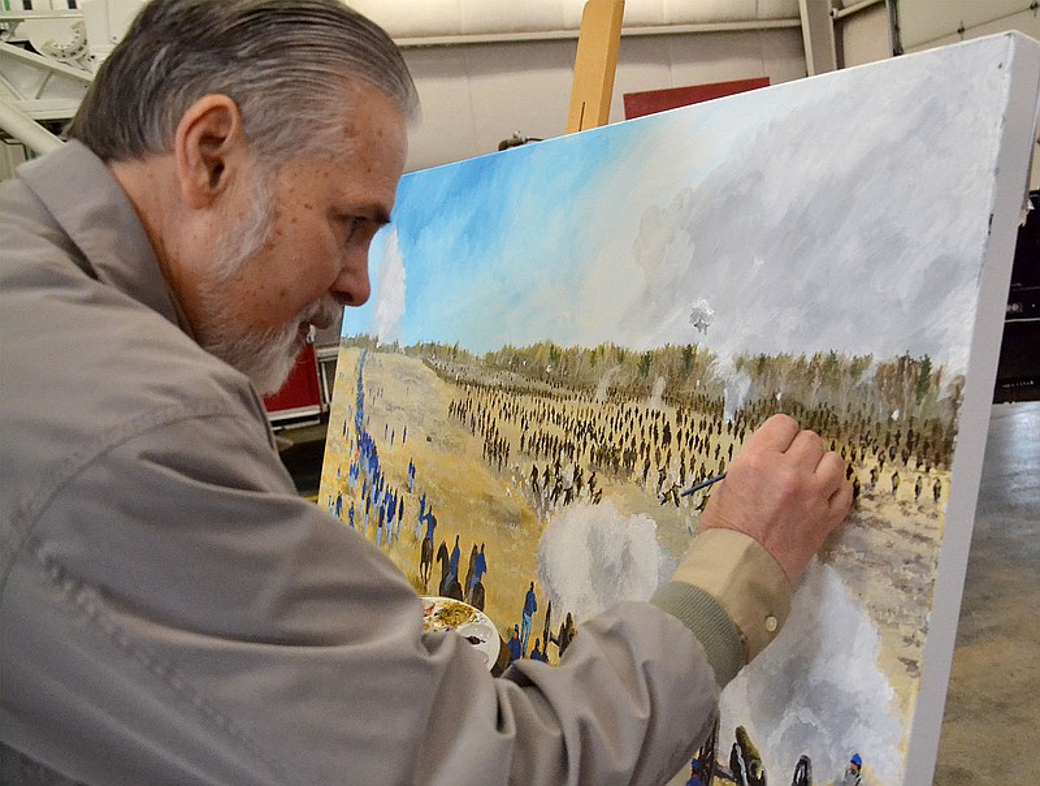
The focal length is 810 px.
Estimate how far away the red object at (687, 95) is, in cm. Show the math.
Edges: (623, 104), (770, 84)
True size ≈ 32.6 cm
Apparent size = √((770 - 623)² + (104 - 84)²) = 148 px
Distance = focal length × true size / apparent size = 810 × 32.6 / 148 = 178.4 cm
